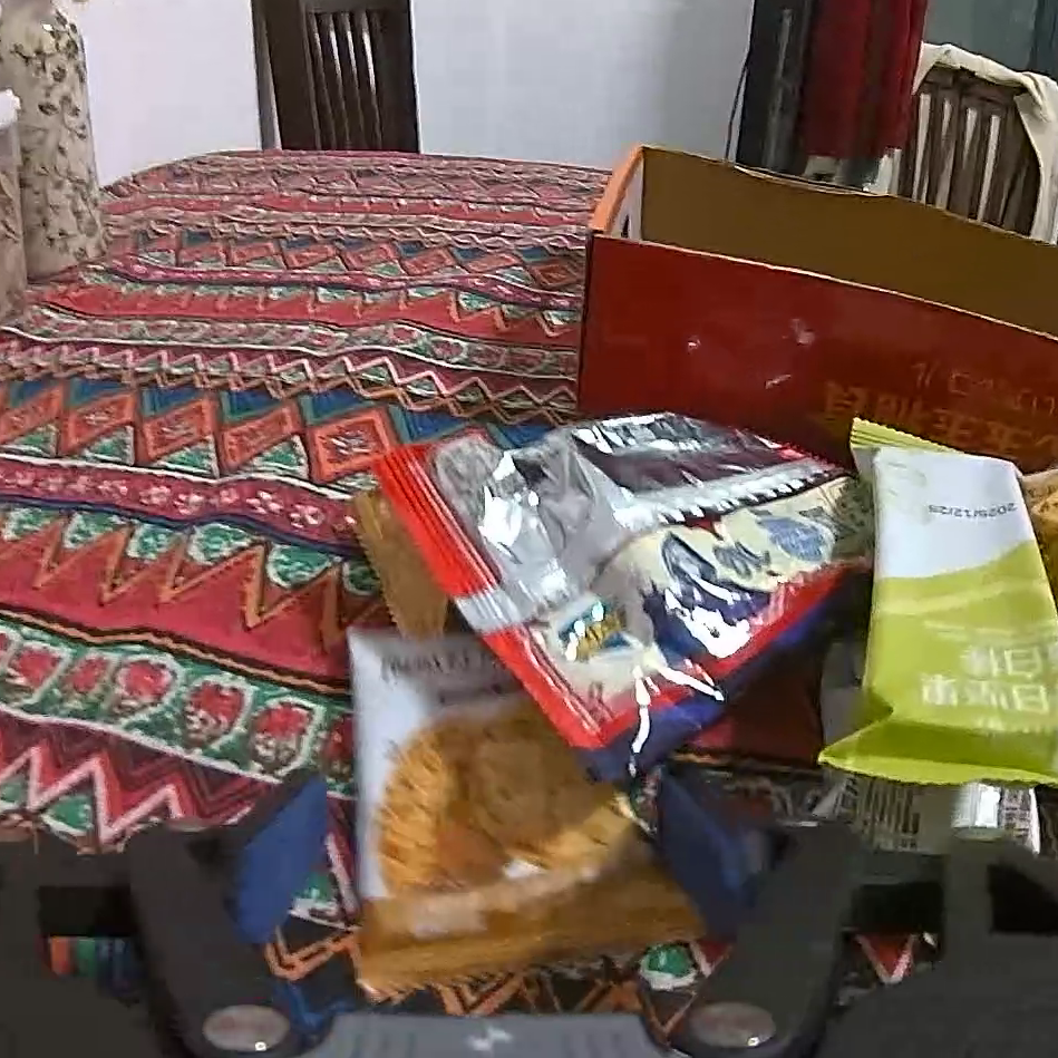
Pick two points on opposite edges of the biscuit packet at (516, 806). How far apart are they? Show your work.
Actual span ~ 5.5 cm
Edges: (357, 811), (631, 804)
Span in the image = sqrt((631 - 357)**2 + (811 - 804)**2) = 274 px
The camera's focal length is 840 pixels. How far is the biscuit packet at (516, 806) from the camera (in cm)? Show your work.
Distance = focal length * actual span / span in the image = 840 * 5.5 / 274 = 16.9 cm
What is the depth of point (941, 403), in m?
0.266
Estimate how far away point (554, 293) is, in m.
0.418
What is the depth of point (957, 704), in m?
0.135
